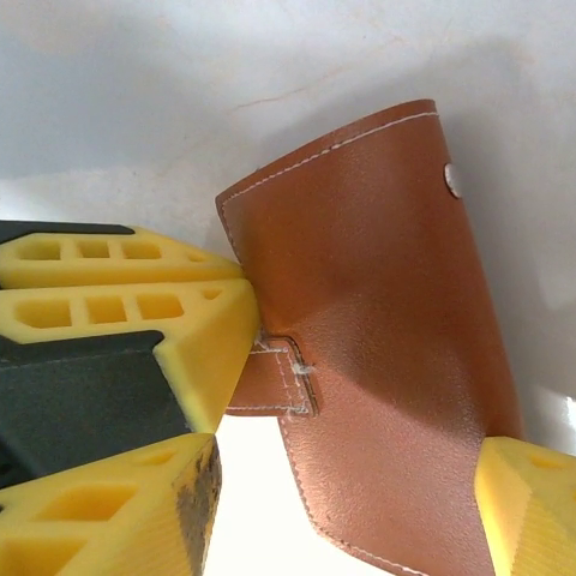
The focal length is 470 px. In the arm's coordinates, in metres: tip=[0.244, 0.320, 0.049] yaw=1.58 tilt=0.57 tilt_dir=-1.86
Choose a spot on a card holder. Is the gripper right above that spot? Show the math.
Card holder: at (371, 324)
Where the gripper would land: (386, 419)
Offset right in the picture ~ -0.004 m
Offset up in the picture ~ 0.022 m
Picture right, in the arm's axes = (cos(yaw), sin(yaw)) = (cos(1.58), sin(1.58)) = (-0.009, 1.000)
Picture up, in the arm's axes = (-sin(yaw), cos(yaw)) = (-1.000, -0.009)
Move = offset right * picture right + offset up * picture up = -0.004 * (-0.009, 1.000) + 0.022 * (-1.000, -0.009) = (-0.022, -0.004) m
Goal = tip + move = (0.244, 0.320) + (-0.022, -0.004) = (0.222, 0.316) m
Length of the move = sqrt((-0.022)**2 + (-0.004)**2) = 0.022 m
Lined up (within 0.02 m)? 0.022 >= 0.02, so no
